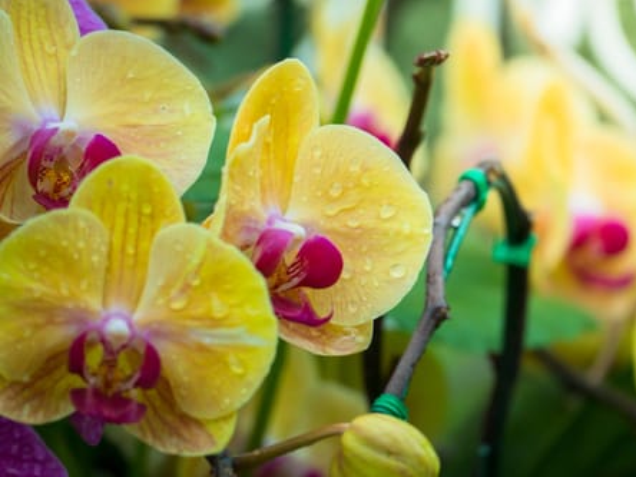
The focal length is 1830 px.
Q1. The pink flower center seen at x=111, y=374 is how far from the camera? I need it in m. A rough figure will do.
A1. Looks like 0.45 m.

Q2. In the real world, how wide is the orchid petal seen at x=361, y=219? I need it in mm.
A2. Probably around 50 mm.

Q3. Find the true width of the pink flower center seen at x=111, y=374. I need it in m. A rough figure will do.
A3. Close to 0.02 m.

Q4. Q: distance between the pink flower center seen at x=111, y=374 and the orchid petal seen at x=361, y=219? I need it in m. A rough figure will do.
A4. About 0.08 m.

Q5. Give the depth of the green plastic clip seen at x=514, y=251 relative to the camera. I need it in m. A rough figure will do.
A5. 0.61 m.

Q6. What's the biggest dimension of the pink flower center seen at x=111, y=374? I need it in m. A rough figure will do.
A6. About 0.03 m.

